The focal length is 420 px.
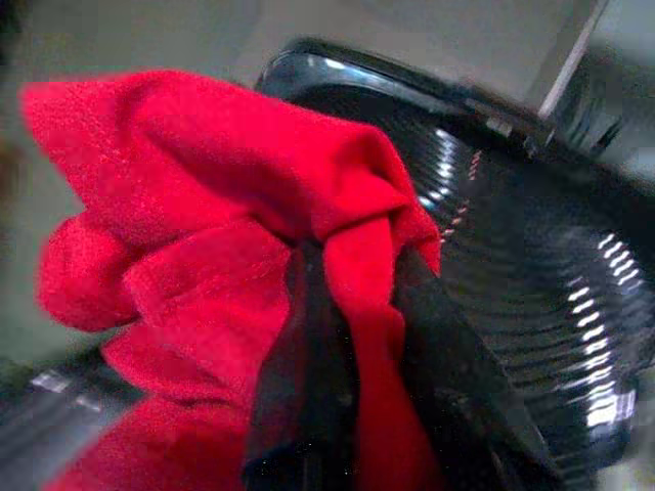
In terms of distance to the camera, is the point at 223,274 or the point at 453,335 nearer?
the point at 453,335

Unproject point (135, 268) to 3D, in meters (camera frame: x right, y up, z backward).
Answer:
(-0.044, -0.006, -0.095)

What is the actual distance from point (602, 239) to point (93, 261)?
0.436 m

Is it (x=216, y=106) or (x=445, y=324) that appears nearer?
(x=445, y=324)

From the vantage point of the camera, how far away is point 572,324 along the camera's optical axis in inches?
15.55

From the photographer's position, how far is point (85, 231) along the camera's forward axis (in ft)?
0.345

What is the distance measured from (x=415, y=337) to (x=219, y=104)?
0.061 m

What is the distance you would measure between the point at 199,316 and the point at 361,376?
44 millimetres

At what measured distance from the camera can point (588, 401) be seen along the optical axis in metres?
0.371

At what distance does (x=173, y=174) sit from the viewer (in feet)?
0.309

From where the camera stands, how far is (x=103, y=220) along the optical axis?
3.88 inches

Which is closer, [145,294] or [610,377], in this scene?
[145,294]

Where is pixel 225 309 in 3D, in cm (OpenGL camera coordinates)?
(-2.2, -1.5, -8.9)

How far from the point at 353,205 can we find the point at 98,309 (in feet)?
0.266

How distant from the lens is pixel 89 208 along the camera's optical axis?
3.89 inches

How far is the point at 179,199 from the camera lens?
3.71 inches

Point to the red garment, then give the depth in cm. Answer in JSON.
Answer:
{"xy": [206, 234], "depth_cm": 9.5}

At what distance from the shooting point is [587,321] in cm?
39.3
